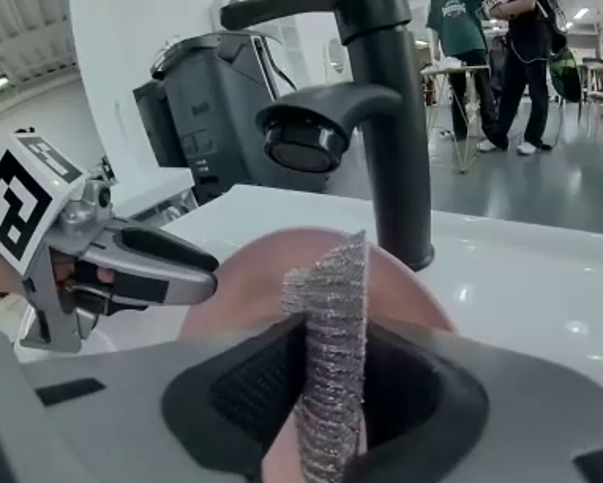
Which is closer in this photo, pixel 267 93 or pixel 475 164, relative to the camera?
pixel 267 93

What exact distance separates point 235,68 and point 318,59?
2.37 metres

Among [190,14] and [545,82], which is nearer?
[545,82]

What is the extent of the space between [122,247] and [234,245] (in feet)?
0.43

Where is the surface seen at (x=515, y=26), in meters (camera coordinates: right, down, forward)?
(1.347, -1.328, 0.761)

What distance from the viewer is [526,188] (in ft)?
3.07

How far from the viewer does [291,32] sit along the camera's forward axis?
212.9 cm

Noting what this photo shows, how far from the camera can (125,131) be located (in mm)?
1078

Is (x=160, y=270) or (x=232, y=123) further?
(x=232, y=123)

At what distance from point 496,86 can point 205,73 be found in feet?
12.01

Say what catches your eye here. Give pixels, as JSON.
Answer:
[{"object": "scrubber", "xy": [335, 398]}]

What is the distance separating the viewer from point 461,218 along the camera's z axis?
0.17 m

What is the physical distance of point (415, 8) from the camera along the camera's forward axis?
3305 millimetres

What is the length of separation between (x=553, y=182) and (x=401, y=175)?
5.161 ft

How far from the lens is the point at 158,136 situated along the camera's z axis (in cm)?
141.7

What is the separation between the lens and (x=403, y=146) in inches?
4.63

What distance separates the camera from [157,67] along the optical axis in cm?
92.8

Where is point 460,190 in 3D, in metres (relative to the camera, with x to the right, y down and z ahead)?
(0.876, -0.261, 1.123)
